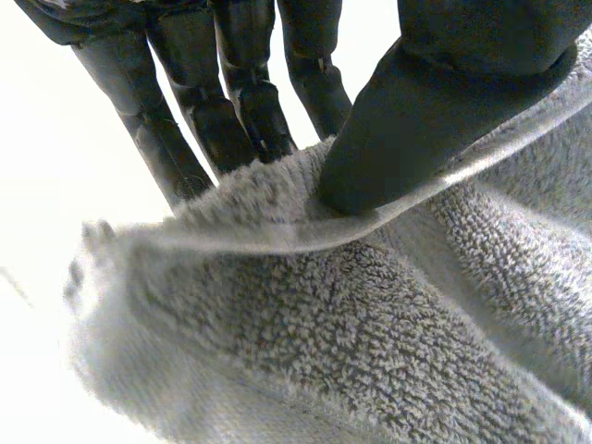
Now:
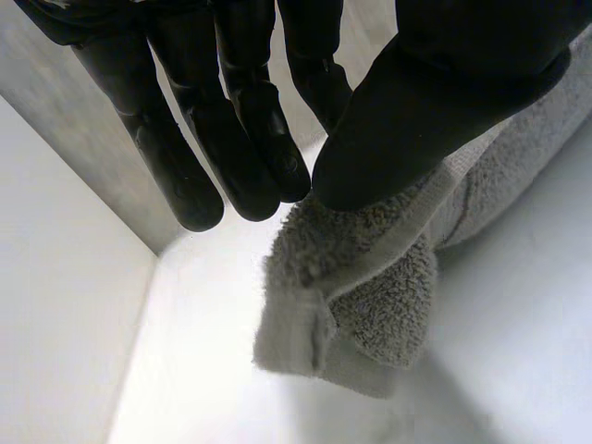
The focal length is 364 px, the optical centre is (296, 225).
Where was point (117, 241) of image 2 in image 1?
out of view
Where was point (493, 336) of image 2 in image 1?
out of view
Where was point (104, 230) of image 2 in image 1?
out of view
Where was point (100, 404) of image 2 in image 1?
out of view
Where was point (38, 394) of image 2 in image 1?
out of view
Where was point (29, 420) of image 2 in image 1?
out of view
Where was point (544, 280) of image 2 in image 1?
out of view
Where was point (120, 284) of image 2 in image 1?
out of view
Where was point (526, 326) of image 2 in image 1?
out of view
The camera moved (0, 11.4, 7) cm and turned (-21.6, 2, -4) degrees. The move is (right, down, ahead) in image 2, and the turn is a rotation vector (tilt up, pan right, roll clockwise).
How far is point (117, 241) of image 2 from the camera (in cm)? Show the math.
Same point in image 1: out of view, so can't triangulate
Depth by eye ≈ 62.5 cm
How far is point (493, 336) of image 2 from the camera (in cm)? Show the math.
Same point in image 1: out of view, so can't triangulate
Depth by eye ≈ 21.3 cm
